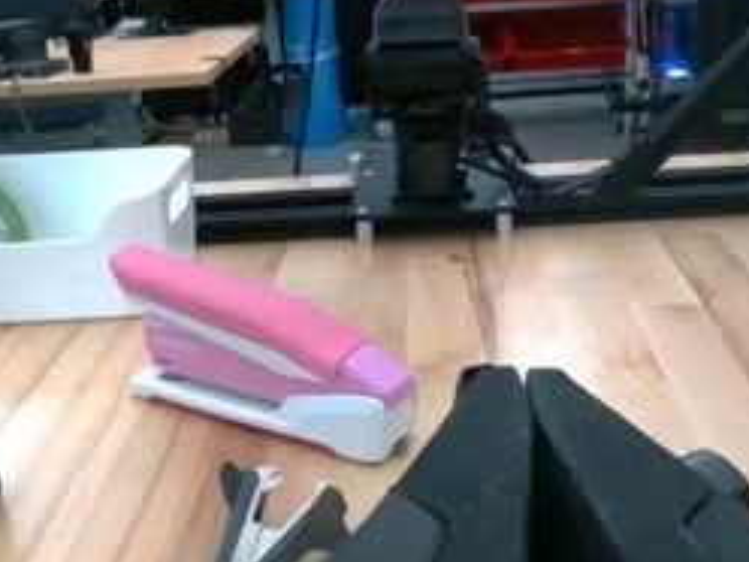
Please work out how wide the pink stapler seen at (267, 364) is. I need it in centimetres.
~6.7 cm.

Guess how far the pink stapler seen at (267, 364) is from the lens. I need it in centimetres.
~47.3 cm.

